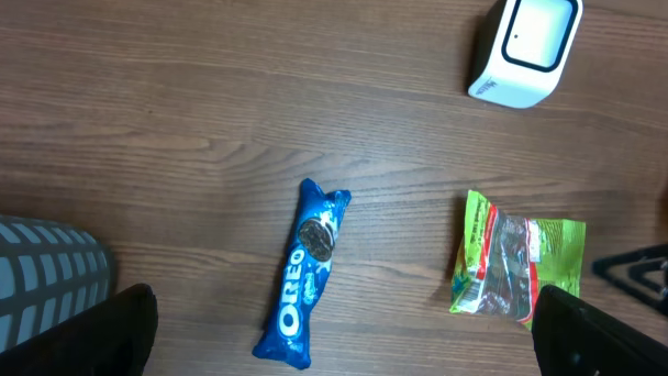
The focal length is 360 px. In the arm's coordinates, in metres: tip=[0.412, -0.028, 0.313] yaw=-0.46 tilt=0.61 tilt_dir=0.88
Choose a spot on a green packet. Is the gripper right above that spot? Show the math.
Green packet: pixel (520, 253)
Spot straight below the gripper: (295, 246)
Offset right in the picture ≈ 0.263 m
Offset up in the picture ≈ -0.010 m
Picture right, in the arm's axes = (cos(yaw), sin(yaw)) = (cos(-0.46), sin(-0.46)) = (0.896, -0.444)
Picture up, in the arm's axes = (-sin(yaw), cos(yaw)) = (0.444, 0.896)
Move = offset right * picture right + offset up * picture up = 0.263 * (0.896, -0.444) + (-0.010) * (0.444, 0.896) = (0.231, -0.126) m
New position = tip + move = (0.412, -0.028) + (0.231, -0.126) = (0.643, -0.154) m
Distance to move = sqrt(0.231^2 + (-0.126)^2) = 0.263 m
Lined up (within 0.02 m)? 0.263 >= 0.02, so no
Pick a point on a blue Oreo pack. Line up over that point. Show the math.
Blue Oreo pack: pixel (284, 344)
Spot straight below the gripper: (295, 246)
Offset right in the picture ≈ -0.011 m
Offset up in the picture ≈ -0.098 m
Picture right, in the arm's axes = (cos(yaw), sin(yaw)) = (cos(-0.46), sin(-0.46)) = (0.896, -0.444)
Picture up, in the arm's axes = (-sin(yaw), cos(yaw)) = (0.444, 0.896)
Move = offset right * picture right + offset up * picture up = -0.011 * (0.896, -0.444) + (-0.098) * (0.444, 0.896) = (-0.053, -0.083) m
New position = tip + move = (0.412, -0.028) + (-0.053, -0.083) = (0.359, -0.111) m
Distance to move = sqrt((-0.053)^2 + (-0.083)^2) = 0.098 m
Lined up to begin with (within 0.02 m)? 0.098 >= 0.02, so no
